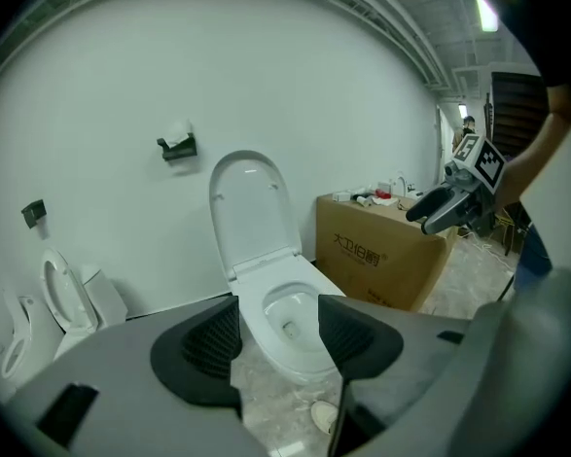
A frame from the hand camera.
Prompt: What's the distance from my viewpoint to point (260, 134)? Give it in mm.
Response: 745 mm

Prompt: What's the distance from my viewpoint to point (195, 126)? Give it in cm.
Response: 58.5 cm

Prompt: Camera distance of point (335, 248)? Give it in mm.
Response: 1010 mm

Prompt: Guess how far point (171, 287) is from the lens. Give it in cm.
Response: 79.8 cm

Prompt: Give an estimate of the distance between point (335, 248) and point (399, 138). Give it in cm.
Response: 160.9 cm

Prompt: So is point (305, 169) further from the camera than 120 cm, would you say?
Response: no

